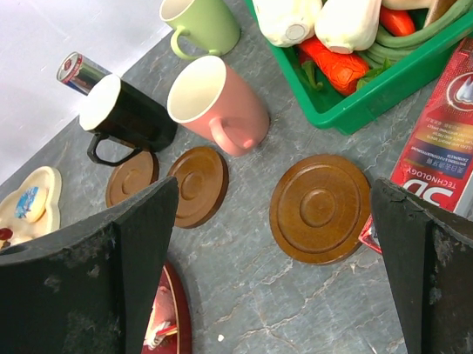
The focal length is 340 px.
Looking at the black mug and the red toothpaste box at x=451, y=145, the one lying farther from the gripper's fingertips is the black mug.
Vertical direction of the black mug from the wooden coaster at x=320, y=202 in the frame: up
To be in the horizontal centre of the wrist-camera image, the wooden coaster at x=320, y=202 would need to be nudged to the left.
